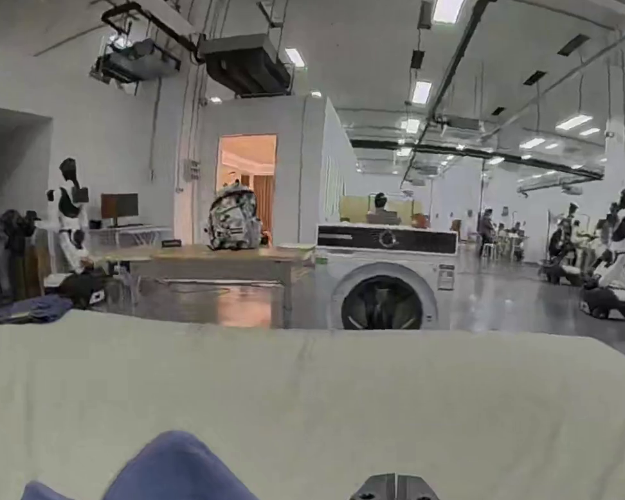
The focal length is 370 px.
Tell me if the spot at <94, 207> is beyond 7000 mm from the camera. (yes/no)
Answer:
no
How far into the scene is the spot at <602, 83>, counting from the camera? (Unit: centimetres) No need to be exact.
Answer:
Roughly 531 cm from the viewpoint.
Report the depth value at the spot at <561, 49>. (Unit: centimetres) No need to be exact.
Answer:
The camera is 613 cm from the spot at <561, 49>.
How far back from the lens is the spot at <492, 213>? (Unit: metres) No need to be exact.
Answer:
6.98 m, roughly.
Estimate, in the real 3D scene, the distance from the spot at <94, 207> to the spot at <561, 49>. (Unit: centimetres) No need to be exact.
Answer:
Best guess: 940 cm.
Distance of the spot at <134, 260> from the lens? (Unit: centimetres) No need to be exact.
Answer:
140 cm or so.
